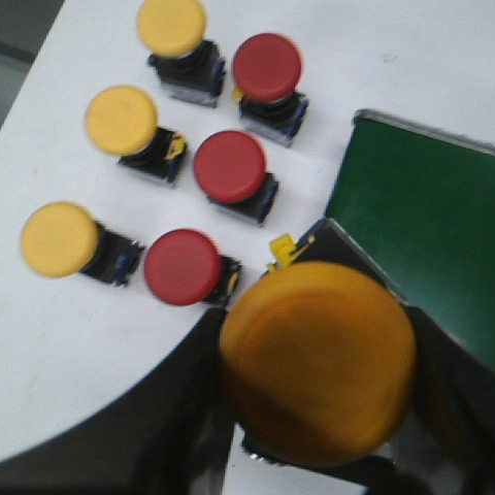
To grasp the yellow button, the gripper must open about 37 mm.
